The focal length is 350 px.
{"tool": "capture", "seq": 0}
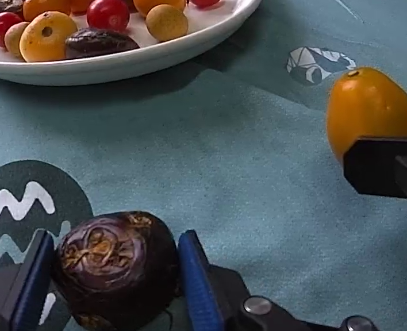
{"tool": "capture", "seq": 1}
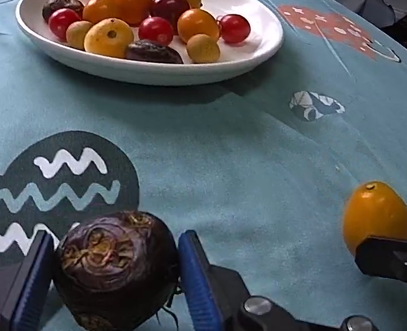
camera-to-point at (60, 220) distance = 17cm
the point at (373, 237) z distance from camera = 14cm
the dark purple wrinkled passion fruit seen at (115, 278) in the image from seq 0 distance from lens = 11cm
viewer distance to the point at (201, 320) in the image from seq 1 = 9cm
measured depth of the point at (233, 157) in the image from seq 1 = 23cm
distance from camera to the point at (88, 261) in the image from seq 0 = 11cm
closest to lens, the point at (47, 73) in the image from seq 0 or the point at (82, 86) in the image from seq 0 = the point at (47, 73) in the image from seq 0
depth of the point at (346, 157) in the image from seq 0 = 11cm
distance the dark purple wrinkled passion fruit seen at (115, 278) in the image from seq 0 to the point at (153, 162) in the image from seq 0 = 7cm
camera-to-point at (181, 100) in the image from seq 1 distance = 26cm
